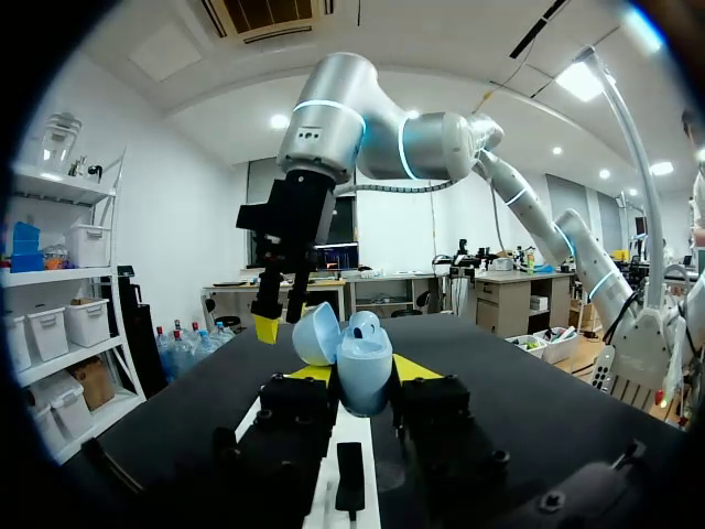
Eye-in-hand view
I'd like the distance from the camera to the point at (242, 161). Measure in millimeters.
2783 mm.
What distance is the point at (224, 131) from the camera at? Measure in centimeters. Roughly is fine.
189 cm.
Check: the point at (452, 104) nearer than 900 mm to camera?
Nope.
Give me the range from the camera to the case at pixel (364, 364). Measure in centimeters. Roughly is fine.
9 cm.
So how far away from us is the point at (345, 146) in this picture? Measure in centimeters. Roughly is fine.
23 cm.
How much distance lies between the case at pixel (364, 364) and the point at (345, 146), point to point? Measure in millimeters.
227 mm.
